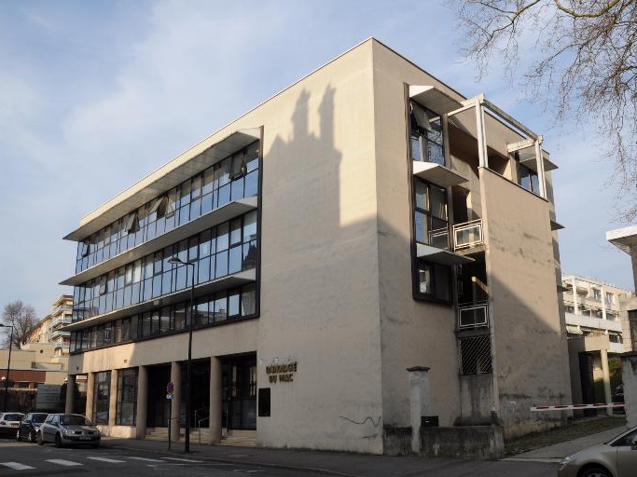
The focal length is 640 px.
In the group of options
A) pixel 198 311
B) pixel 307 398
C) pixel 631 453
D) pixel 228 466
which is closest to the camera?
pixel 631 453

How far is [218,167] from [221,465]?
15573 mm

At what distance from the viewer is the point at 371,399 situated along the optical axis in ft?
64.7

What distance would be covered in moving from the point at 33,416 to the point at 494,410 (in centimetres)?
2263

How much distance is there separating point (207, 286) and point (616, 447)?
806 inches

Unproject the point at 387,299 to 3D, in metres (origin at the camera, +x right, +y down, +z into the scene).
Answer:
(2.22, 1.96, 20.53)

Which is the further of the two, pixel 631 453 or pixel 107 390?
pixel 107 390

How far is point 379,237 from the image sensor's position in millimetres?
20813

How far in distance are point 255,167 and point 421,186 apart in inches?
301

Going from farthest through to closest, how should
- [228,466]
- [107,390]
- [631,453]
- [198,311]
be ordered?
[107,390] → [198,311] → [228,466] → [631,453]

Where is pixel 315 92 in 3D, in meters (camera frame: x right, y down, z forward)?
(-0.11, -5.59, 24.47)

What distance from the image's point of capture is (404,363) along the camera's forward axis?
812 inches

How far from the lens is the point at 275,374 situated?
23.7m

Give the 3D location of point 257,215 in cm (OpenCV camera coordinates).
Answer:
(-251, -95, 2651)

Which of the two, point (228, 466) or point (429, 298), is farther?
point (429, 298)

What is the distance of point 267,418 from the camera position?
2378cm

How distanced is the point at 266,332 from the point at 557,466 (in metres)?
12.8

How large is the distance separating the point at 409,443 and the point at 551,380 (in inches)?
340

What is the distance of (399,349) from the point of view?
67.5ft

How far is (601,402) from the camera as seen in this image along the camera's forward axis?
109 feet

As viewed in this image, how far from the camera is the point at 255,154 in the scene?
27742 mm

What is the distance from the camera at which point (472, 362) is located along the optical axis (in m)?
23.0

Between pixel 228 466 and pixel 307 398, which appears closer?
pixel 228 466
